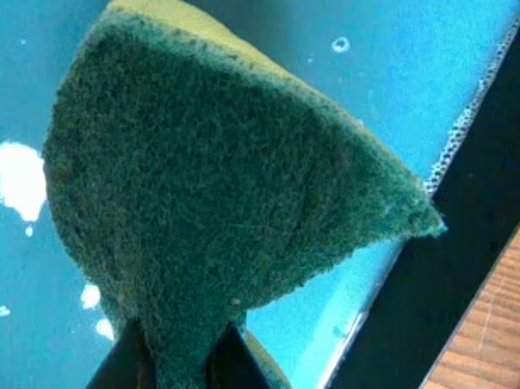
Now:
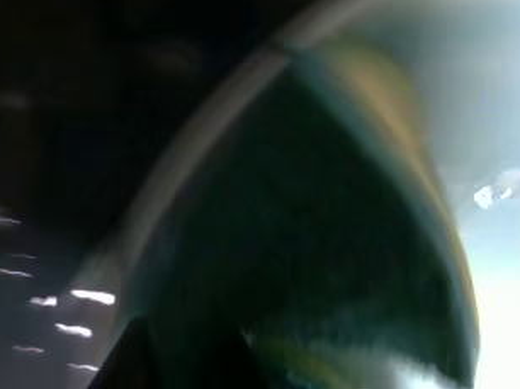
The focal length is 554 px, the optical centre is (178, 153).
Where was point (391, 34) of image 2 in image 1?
out of view
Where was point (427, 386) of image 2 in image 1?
out of view
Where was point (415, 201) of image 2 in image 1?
out of view
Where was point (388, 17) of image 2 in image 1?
out of view
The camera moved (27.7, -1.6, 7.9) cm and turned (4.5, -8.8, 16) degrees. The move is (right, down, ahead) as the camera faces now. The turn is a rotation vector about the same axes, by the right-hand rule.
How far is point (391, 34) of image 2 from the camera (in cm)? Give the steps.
Same point in image 1: out of view, so can't triangulate
Estimated depth ~ 10.2 cm
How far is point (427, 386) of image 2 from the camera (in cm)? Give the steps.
Same point in image 1: out of view, so can't triangulate
Estimated depth ~ 11.9 cm
